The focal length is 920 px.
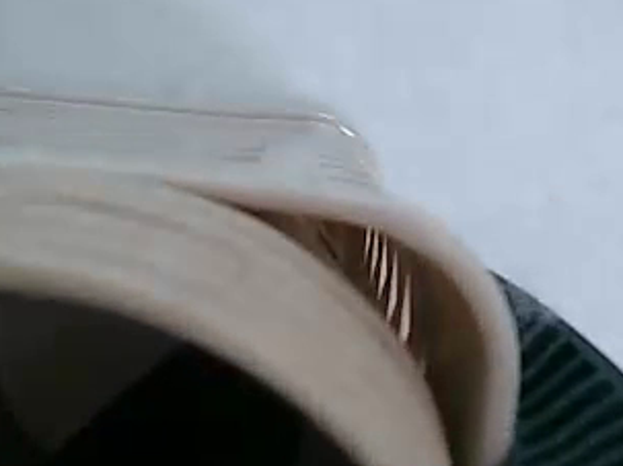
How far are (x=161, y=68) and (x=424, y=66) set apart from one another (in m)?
0.058

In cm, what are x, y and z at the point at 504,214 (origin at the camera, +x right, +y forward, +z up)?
(4.5, 21.4, 0.4)

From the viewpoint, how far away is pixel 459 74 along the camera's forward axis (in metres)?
0.205

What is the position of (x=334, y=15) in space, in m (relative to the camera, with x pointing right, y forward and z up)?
(0.005, 0.203, 0.048)

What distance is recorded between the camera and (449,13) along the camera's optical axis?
20.2 cm

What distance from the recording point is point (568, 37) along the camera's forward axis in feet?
0.663

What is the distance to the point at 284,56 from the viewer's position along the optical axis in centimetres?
20.5

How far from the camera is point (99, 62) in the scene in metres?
0.207

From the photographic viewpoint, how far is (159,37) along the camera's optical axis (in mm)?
205

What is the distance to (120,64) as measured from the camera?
0.207m

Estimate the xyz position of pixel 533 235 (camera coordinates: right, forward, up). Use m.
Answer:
(0.052, 0.216, -0.001)

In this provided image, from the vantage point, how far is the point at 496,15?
0.661 ft

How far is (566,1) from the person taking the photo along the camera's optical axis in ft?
0.656

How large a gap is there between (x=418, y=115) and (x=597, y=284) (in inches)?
2.39
